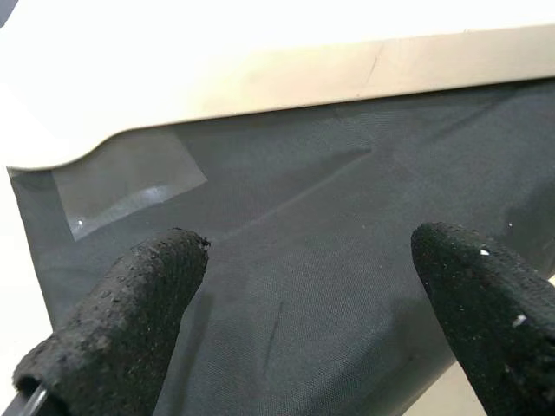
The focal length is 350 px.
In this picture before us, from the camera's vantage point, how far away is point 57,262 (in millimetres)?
145

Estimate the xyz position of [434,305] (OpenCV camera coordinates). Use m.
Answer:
(0.040, 0.026, 0.091)

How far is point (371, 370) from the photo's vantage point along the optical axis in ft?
0.473

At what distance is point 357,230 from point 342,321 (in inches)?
1.82

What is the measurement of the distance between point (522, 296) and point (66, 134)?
0.558 feet

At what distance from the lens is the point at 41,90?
13.9 centimetres

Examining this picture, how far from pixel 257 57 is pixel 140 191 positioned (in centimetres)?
8.5

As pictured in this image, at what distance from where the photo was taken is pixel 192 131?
0.632 ft

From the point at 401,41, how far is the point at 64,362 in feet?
0.642

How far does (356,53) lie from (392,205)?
0.081 m

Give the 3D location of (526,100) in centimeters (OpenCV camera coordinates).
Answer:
(17.4, -7.5, 24.5)

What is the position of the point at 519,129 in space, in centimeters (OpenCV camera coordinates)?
(15.9, -5.2, 23.2)

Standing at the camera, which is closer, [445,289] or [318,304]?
[445,289]

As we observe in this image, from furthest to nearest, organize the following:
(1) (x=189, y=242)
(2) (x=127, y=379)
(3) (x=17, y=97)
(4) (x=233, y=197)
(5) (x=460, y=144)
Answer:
(5) (x=460, y=144) → (4) (x=233, y=197) → (3) (x=17, y=97) → (1) (x=189, y=242) → (2) (x=127, y=379)

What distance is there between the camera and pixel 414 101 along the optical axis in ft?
0.752

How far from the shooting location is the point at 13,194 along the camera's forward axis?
0.158 meters

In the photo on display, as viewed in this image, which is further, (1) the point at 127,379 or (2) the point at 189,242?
(2) the point at 189,242

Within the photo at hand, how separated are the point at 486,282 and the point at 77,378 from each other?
2.82 inches

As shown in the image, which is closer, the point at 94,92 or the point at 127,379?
the point at 127,379

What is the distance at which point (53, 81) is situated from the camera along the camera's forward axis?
0.141m

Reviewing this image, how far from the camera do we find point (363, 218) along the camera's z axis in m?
0.180

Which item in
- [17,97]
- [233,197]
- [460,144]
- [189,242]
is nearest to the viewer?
[189,242]

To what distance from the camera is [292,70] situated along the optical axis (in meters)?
0.172
